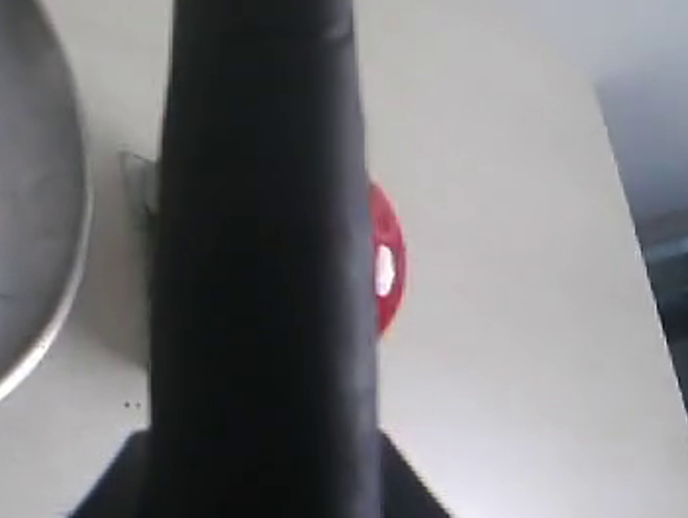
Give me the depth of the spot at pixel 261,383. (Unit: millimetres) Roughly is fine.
75 millimeters
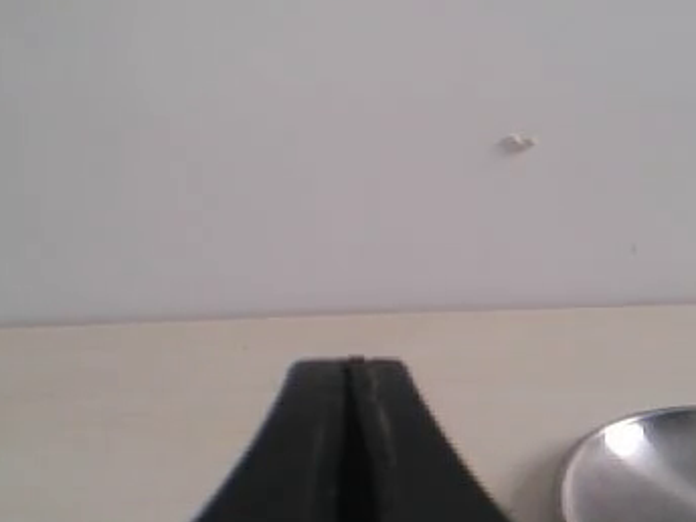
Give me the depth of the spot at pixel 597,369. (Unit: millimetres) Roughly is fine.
643 millimeters
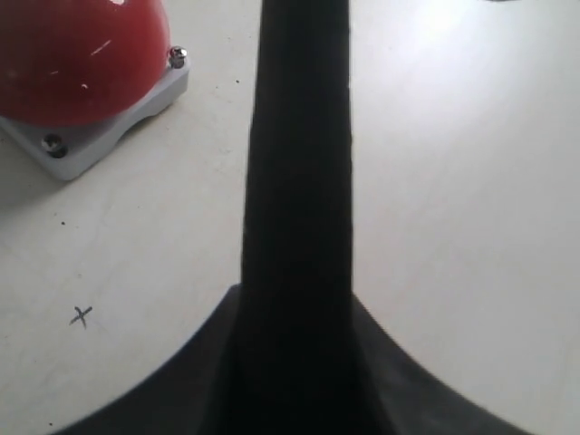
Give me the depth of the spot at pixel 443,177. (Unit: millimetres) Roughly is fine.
289 millimeters
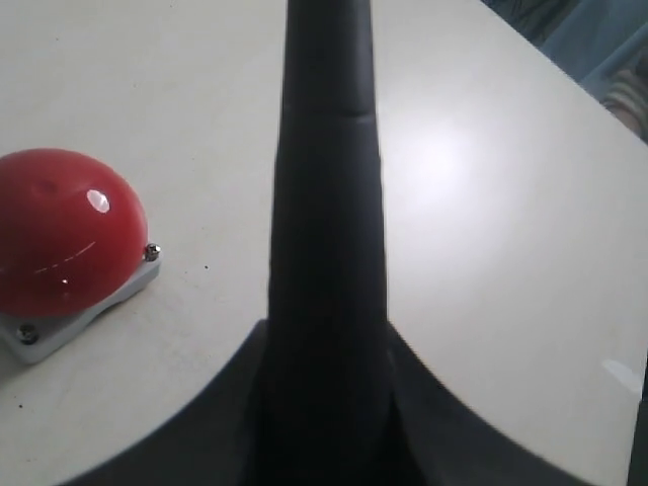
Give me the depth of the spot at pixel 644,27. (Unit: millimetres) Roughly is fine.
1485 millimeters
